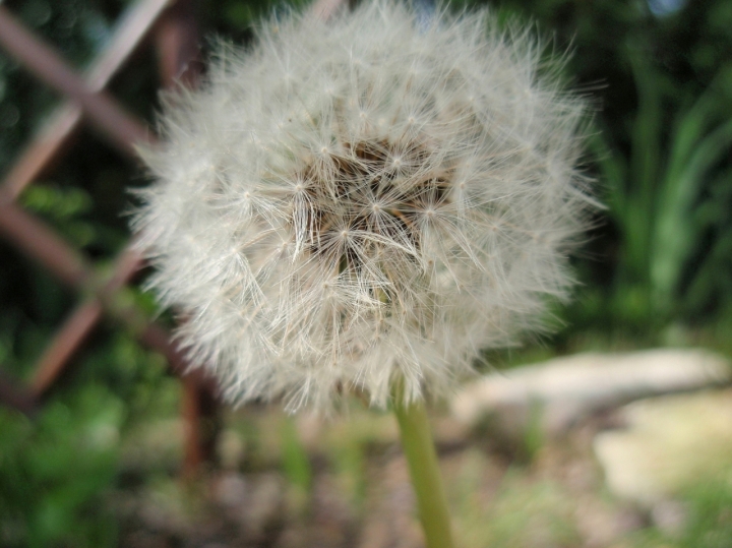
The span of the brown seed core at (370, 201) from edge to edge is 1.4 centimetres.
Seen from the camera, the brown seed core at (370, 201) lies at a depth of 5.3 centimetres.
